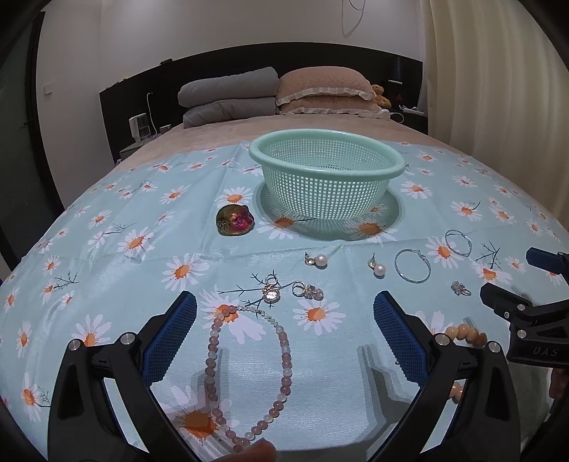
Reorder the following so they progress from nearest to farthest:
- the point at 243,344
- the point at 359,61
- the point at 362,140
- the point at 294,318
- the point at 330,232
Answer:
the point at 243,344
the point at 294,318
the point at 330,232
the point at 362,140
the point at 359,61

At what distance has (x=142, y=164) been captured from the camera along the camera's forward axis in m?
0.598

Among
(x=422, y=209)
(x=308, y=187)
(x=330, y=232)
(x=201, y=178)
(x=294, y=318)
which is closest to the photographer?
(x=294, y=318)

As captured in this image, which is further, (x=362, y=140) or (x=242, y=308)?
(x=362, y=140)

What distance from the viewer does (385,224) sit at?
0.254 metres

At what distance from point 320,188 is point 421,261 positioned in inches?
5.36

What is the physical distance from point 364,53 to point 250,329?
202.2 cm

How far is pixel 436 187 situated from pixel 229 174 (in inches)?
15.47

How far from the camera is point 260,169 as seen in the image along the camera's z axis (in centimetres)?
39.3

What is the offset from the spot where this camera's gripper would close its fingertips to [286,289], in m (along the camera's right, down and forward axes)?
(0.002, 0.017, 0.059)

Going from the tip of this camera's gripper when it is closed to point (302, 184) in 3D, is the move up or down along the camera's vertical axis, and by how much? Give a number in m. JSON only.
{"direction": "up", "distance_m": 0.082}

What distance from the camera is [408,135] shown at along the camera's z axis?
0.706 meters

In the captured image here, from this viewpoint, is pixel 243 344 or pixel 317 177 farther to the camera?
pixel 317 177

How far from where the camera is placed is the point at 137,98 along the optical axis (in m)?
1.320

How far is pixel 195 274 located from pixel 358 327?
157 mm

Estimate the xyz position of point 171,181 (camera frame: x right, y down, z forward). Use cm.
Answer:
(-23.6, -10.4, 40.9)

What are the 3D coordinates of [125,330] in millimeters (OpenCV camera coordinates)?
(-142, 89, 143)

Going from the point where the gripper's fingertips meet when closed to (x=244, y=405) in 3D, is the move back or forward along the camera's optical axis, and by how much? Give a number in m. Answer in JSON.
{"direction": "back", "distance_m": 0.023}

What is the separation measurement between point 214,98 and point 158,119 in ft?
2.373

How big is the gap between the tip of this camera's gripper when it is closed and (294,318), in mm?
49

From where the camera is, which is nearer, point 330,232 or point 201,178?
point 330,232

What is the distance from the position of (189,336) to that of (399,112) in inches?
72.22

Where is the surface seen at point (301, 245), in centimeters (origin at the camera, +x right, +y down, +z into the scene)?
(1.8, 1.5, 23.1)

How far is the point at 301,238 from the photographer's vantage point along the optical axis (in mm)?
241

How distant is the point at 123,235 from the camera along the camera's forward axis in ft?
0.851

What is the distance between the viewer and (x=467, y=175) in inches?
15.11

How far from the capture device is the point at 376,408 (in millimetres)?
98
